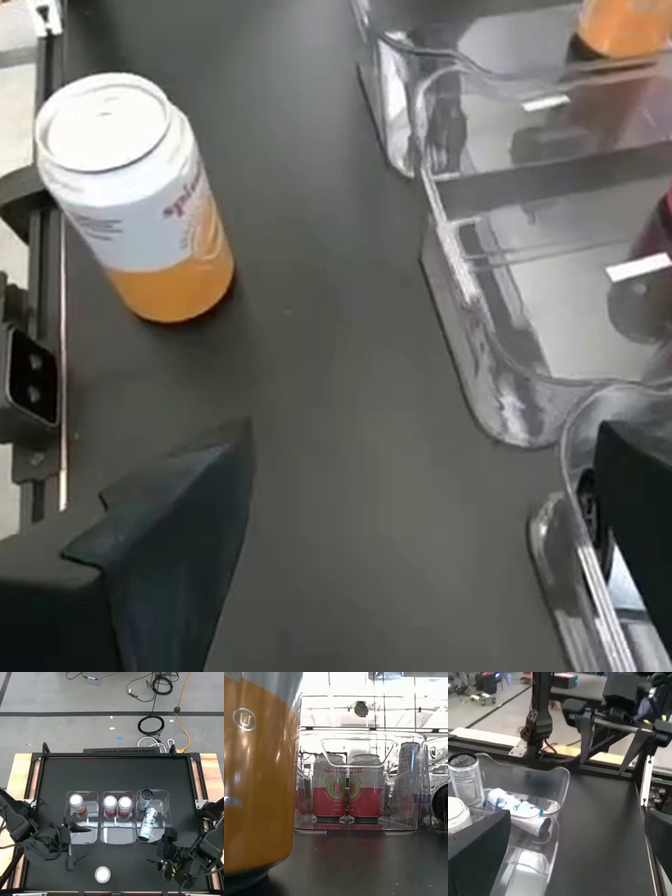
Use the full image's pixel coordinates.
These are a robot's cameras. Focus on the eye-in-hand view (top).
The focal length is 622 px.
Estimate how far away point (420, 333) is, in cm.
35.2
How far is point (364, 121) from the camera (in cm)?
43.2
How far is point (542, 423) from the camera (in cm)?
32.4
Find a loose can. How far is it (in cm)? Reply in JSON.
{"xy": [133, 195], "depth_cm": 25.6}
